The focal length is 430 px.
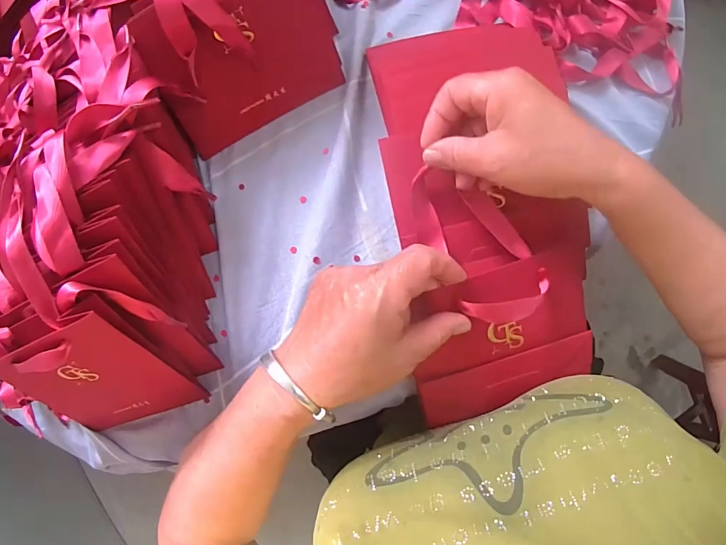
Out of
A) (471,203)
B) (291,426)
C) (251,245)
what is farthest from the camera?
(251,245)

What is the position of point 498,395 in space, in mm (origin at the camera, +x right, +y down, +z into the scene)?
(98, 94, 304)

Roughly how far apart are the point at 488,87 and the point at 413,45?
0.139m

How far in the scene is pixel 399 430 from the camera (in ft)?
1.393

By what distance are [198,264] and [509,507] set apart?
266mm

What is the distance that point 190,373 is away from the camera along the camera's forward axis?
29.9 cm

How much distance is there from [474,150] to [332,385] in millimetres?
155

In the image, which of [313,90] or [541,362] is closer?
[541,362]

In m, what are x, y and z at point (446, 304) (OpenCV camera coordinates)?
(0.053, 0.021, 0.273)

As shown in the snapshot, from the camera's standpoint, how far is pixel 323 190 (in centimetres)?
32.6

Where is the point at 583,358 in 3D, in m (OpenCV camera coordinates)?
(0.168, 0.071, 0.302)

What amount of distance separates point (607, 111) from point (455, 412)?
29.6 centimetres

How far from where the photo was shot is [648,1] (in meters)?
0.304

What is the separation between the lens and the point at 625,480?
0.181 meters

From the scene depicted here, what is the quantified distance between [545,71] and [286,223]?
0.767 ft

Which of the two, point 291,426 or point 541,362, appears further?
point 541,362

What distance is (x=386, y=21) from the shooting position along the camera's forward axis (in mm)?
352

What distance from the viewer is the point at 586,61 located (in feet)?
1.099

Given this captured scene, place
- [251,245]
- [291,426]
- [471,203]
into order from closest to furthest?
[291,426], [471,203], [251,245]

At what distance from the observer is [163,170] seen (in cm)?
27.1

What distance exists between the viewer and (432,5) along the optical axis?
354 mm

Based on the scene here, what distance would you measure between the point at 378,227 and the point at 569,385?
0.182m
